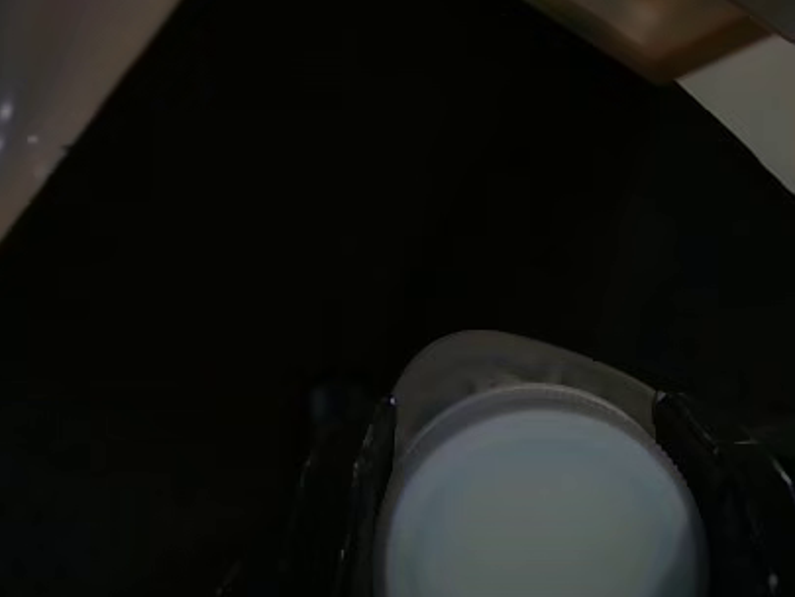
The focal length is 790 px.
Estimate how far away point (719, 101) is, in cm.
68.8
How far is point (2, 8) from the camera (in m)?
0.52
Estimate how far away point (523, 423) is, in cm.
8.2
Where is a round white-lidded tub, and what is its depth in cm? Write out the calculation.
Location: (542, 564)
Edge pixels: (377, 559), (703, 559)
Apparent size = 703 - 377 = 326 px
Physical size ≈ 3.4 cm
Depth = focal length * physical size / apparent size = 790 * 3.4 / 326 = 8.2 cm
